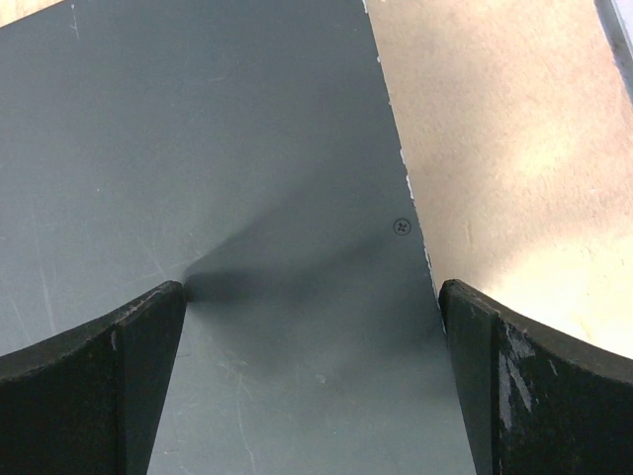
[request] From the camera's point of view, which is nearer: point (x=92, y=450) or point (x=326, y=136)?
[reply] point (x=92, y=450)
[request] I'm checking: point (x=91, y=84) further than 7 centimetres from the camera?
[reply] yes
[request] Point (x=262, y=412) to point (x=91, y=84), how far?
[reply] 13 centimetres
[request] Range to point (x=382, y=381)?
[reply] 15 centimetres
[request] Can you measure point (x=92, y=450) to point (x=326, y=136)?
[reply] 11 centimetres
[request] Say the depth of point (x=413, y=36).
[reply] 17 centimetres
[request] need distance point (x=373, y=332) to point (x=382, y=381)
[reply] 2 centimetres
